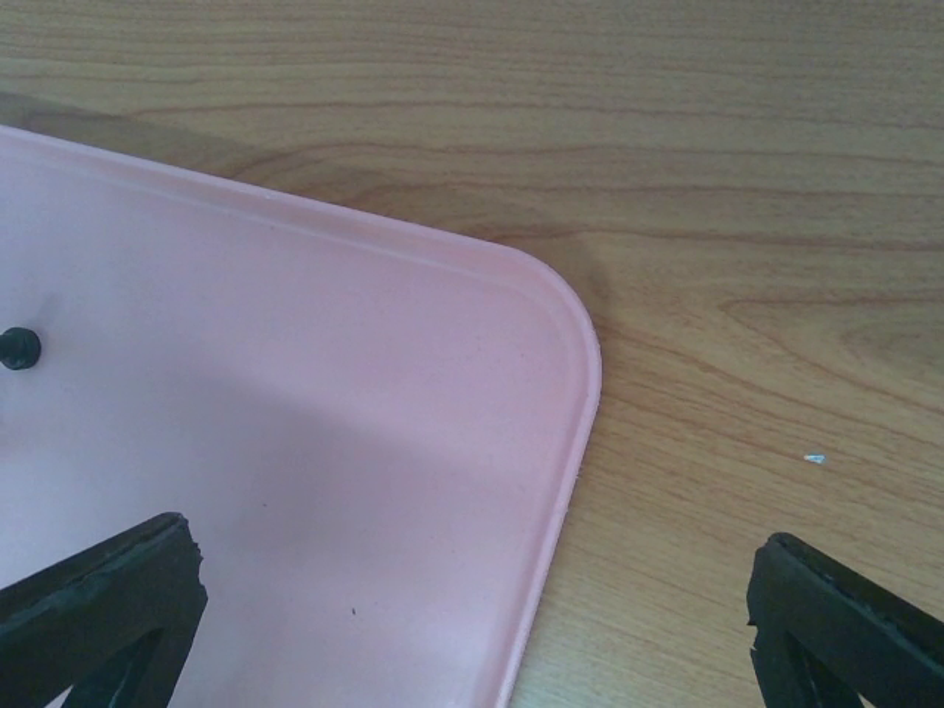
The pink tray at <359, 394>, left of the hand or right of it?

left

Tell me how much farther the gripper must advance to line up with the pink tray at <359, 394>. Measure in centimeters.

8.3

